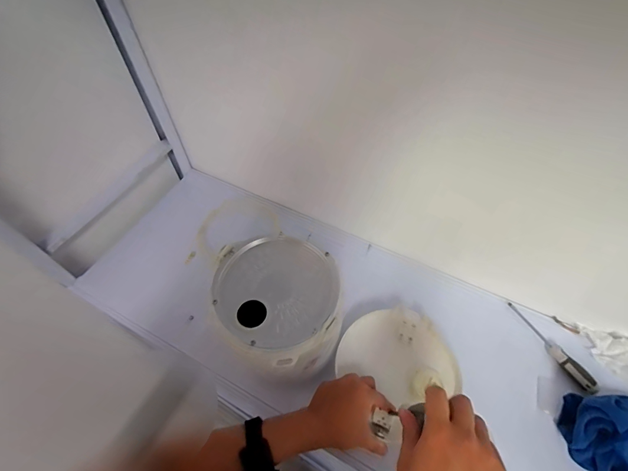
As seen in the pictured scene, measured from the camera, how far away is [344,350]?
0.59 meters

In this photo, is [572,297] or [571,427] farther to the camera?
[572,297]

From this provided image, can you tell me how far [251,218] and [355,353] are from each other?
41.3cm

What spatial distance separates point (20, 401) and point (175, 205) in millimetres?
506

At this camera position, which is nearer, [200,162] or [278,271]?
[278,271]

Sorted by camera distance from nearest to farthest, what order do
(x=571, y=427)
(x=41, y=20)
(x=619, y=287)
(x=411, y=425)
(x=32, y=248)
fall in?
(x=411, y=425)
(x=41, y=20)
(x=571, y=427)
(x=619, y=287)
(x=32, y=248)

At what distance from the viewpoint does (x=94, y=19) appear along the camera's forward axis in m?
0.58

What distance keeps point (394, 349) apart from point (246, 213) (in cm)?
46.4

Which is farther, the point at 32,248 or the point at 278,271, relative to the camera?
the point at 32,248

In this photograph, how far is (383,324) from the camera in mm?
626

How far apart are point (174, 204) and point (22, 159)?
1.050ft

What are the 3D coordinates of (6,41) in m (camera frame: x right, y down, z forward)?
(-0.385, -0.244, 0.433)

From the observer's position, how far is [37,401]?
69.1 cm

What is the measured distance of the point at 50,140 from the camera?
67.2cm

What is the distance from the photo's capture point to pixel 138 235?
84.5 centimetres

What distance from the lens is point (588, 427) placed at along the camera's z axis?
1.684ft

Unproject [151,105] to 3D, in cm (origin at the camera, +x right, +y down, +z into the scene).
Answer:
(-37.0, -29.5, 78.5)

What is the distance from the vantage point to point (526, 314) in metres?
0.69

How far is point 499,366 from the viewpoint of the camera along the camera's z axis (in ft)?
2.29

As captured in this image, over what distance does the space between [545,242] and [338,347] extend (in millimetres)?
463

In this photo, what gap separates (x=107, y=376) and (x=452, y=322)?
0.77m

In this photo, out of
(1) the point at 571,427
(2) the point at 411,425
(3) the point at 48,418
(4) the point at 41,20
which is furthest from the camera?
(3) the point at 48,418

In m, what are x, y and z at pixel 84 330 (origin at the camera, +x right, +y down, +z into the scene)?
(-0.508, 0.210, 0.763)
